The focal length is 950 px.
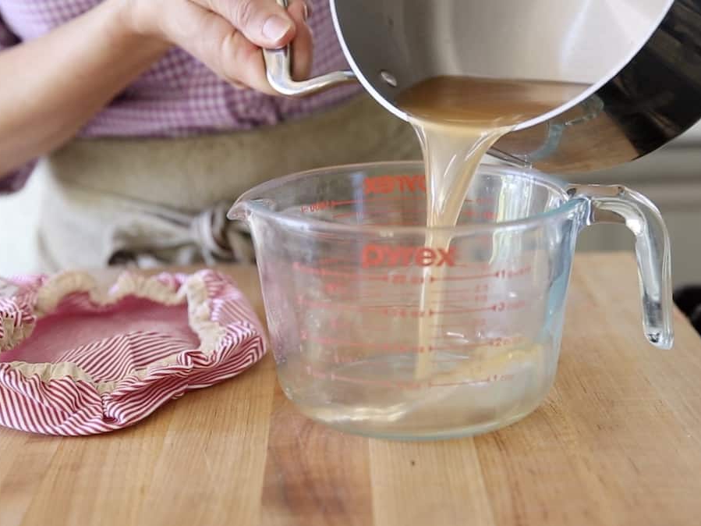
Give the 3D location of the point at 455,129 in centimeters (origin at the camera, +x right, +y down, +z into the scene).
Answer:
(7, -9, 67)

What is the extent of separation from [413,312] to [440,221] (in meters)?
0.09

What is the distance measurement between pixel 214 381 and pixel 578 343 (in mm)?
296

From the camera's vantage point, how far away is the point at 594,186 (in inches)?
25.0

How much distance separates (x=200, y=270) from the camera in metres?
0.93

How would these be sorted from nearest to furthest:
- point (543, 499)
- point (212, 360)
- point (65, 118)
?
point (543, 499) → point (212, 360) → point (65, 118)

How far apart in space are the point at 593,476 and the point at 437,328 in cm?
14

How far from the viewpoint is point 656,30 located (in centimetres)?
56

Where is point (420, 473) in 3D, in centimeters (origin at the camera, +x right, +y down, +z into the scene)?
(4, 13, 59)

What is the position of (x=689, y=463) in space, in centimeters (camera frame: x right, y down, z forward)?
(21, 13, 60)

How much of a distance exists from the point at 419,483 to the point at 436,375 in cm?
7

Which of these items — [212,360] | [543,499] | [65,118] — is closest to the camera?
[543,499]

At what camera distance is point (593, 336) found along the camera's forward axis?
78 cm

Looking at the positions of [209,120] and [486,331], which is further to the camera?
[209,120]

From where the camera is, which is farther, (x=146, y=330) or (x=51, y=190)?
(x=51, y=190)

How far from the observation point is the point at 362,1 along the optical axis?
71 centimetres

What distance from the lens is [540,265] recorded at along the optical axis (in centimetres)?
62

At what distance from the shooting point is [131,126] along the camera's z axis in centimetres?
106

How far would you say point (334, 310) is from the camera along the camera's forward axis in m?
0.64

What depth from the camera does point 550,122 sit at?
0.61 meters

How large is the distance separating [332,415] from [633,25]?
0.33 metres

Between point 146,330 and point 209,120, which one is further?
point 209,120

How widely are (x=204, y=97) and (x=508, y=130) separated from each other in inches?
18.4
